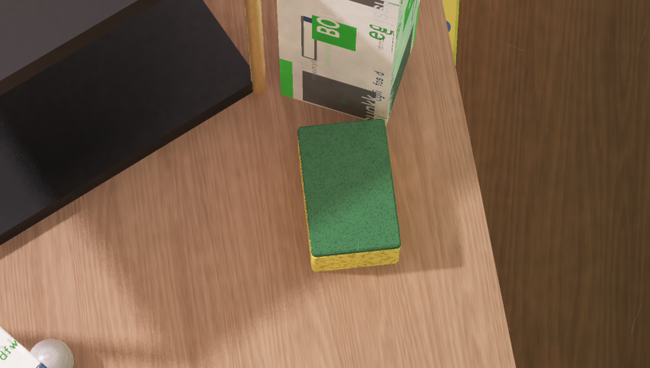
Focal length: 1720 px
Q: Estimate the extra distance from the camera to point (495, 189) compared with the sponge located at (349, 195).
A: 26.9 inches
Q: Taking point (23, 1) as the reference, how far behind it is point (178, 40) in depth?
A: 8.4 inches
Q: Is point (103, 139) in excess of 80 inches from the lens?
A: no
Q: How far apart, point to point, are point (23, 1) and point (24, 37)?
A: 0.9 inches
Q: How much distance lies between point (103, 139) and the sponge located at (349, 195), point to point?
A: 6.7 inches
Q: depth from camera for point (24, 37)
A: 36.8 inches
